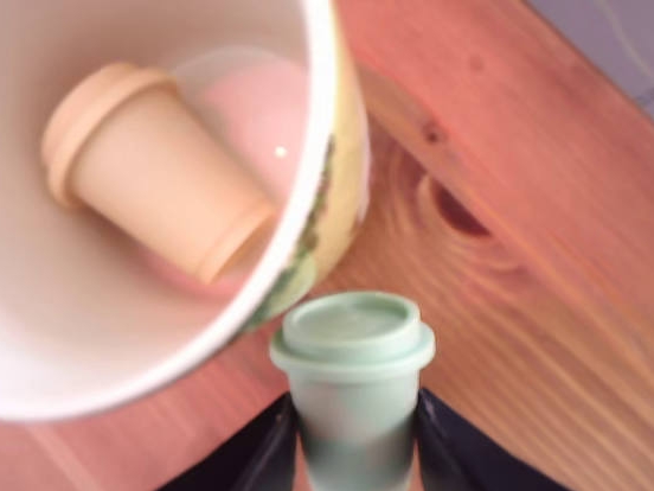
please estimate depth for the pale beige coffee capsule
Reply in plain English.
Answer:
The range from the camera to the pale beige coffee capsule is 10.8 centimeters.
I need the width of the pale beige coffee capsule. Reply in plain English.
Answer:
The estimated width of the pale beige coffee capsule is 2.9 centimeters.
